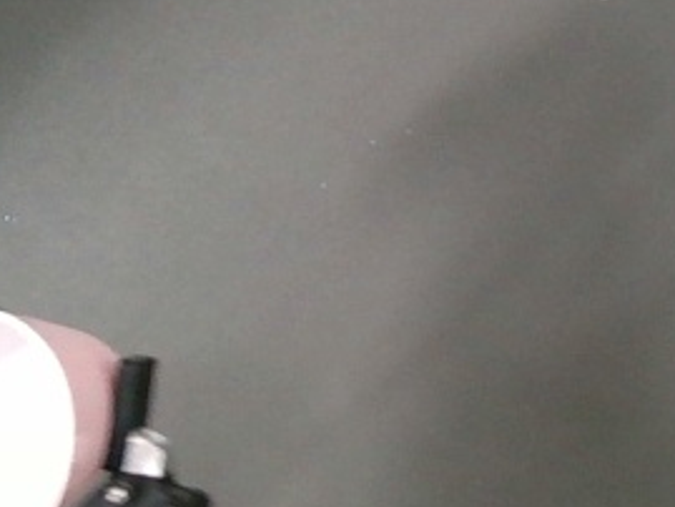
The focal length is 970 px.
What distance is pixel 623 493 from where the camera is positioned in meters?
0.636

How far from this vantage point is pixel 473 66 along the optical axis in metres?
0.581

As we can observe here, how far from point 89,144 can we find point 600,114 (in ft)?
1.067

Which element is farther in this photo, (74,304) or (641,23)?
(74,304)

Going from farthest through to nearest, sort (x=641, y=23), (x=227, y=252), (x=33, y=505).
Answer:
(x=227, y=252)
(x=641, y=23)
(x=33, y=505)

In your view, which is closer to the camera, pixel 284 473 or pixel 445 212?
pixel 445 212

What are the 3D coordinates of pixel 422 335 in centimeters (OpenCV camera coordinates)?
(5.6, 5.3, 63.5)

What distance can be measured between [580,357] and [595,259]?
66mm

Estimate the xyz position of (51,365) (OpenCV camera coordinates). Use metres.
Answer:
(-0.091, 0.035, 0.330)

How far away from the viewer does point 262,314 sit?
2.144 feet

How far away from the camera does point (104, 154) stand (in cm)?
64.5

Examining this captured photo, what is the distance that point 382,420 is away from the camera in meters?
0.657

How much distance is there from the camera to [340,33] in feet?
1.945

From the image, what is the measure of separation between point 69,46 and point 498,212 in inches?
11.35

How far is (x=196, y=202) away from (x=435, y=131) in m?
0.161

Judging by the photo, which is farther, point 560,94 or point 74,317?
point 74,317

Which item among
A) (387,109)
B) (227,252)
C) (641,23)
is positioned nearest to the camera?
(641,23)

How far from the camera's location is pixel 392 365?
64.5 centimetres

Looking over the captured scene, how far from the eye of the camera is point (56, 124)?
647 millimetres

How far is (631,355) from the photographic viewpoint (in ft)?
2.000

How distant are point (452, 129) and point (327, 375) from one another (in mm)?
185

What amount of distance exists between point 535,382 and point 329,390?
13.7 centimetres

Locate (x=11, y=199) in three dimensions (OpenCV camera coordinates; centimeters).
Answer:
(-21.0, -3.6, 66.7)
